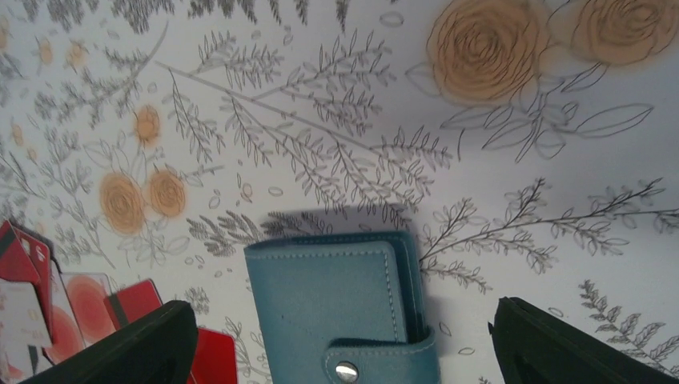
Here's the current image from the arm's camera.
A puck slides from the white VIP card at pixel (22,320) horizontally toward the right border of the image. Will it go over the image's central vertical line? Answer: yes
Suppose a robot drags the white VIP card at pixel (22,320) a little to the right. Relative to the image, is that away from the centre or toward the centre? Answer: toward the centre
